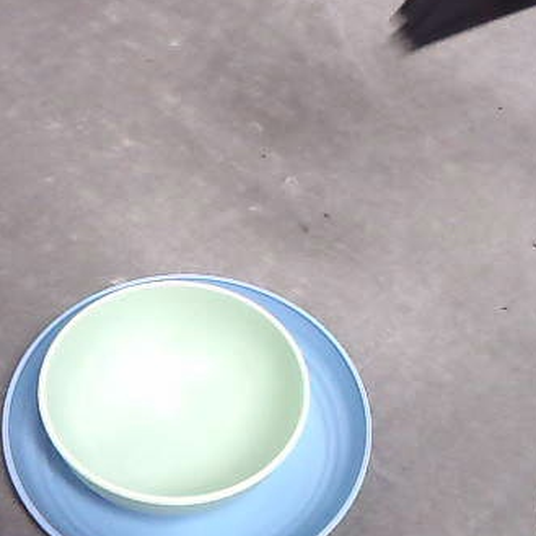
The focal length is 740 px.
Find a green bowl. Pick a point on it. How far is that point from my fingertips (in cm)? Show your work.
Where the fingertips would meet: pixel (277, 494), depth ≈ 12.3 cm
Green bowl: pixel (173, 385), depth ≈ 43.9 cm
Forward = object depth − fingertip depth = 43.9 − 12.3 = 31.6 cm
Right of the fingertips ≈ -5.9 cm
Down from the fingertips ≈ 1.1 cm
Straight-line distance = √(forward² + right² + down²) = √(31.6² + (-5.9)² + 1.1²) = 32.2 cm
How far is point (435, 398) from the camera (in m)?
0.47
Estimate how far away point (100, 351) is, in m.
0.45
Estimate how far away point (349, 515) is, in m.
0.41
